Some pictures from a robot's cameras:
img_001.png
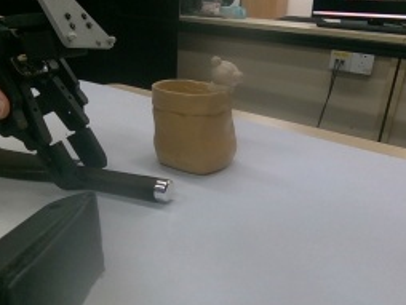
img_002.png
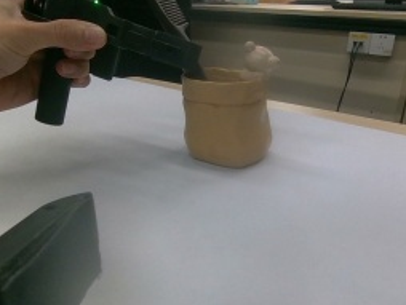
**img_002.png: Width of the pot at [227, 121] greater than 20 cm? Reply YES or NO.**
NO

